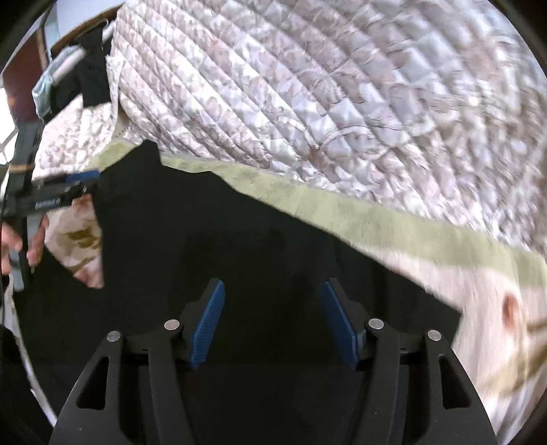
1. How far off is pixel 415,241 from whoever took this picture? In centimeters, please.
18.9 centimeters
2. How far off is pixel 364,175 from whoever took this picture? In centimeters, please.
25.2 centimeters
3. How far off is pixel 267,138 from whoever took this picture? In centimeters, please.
27.5 centimeters
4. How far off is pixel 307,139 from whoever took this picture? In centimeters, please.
25.2 centimeters
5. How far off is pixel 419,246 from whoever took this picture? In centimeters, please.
18.5 centimeters
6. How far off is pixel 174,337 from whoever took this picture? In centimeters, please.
6.6 centimeters
